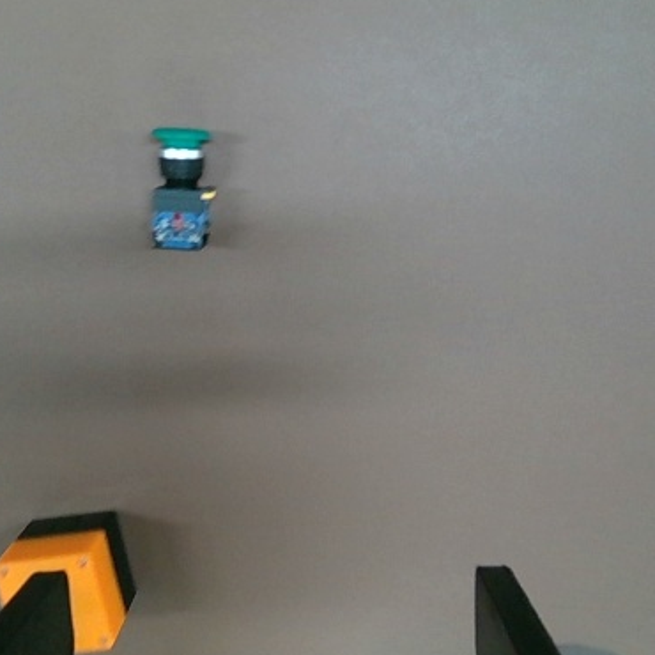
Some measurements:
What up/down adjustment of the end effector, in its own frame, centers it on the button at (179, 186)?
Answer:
up 4.7 in
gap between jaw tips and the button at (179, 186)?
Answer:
13.3 in
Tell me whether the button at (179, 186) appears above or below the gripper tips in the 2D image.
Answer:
above
